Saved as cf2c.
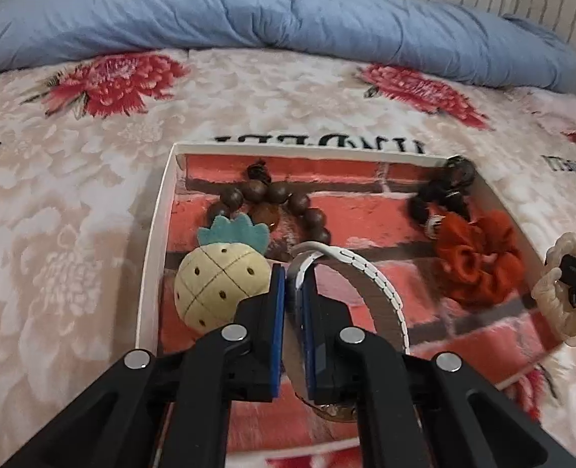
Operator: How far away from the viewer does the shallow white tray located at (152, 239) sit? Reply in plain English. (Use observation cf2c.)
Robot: Seen from the camera, the shallow white tray located at (152, 239) lies at a depth of 18.5 centimeters.
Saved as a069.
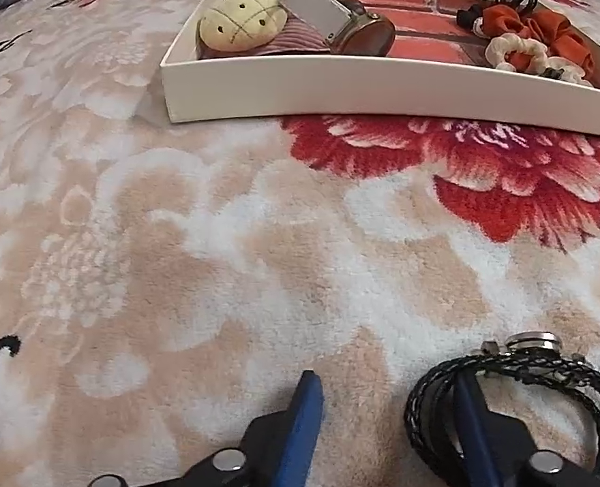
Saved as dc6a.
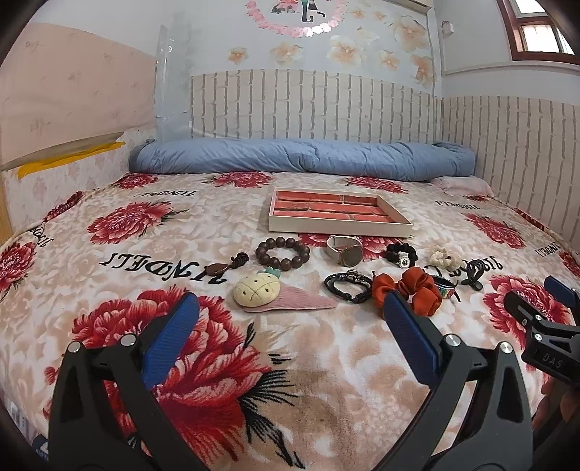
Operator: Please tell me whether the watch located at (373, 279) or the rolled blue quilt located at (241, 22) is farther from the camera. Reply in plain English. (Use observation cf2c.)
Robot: Depth comparison of the watch located at (373, 279) and the rolled blue quilt located at (241, 22): the farther is the rolled blue quilt.
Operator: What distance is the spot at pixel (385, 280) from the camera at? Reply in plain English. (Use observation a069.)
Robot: The depth of the spot at pixel (385, 280) is 14.9 centimeters.
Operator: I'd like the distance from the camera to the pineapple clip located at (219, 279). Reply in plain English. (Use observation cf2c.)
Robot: The z-distance from the camera to the pineapple clip located at (219, 279) is 16.5 centimeters.
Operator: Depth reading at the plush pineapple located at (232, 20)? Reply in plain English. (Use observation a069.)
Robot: The plush pineapple located at (232, 20) has a depth from the camera of 24.4 centimeters.
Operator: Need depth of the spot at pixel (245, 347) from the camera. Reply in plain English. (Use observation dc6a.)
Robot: The range from the camera to the spot at pixel (245, 347) is 21.4 centimeters.
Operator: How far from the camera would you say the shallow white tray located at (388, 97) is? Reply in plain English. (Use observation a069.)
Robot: Looking through the camera, the shallow white tray located at (388, 97) is about 21.0 centimeters away.
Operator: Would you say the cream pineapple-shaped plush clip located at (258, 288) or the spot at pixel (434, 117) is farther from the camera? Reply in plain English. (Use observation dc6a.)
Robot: Between the cream pineapple-shaped plush clip located at (258, 288) and the spot at pixel (434, 117), the object deeper in the scene is the spot at pixel (434, 117).
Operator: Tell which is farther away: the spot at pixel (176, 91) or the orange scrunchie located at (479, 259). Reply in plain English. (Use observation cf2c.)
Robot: When the spot at pixel (176, 91) and the orange scrunchie located at (479, 259) are compared by camera distance, the farther is the spot at pixel (176, 91).
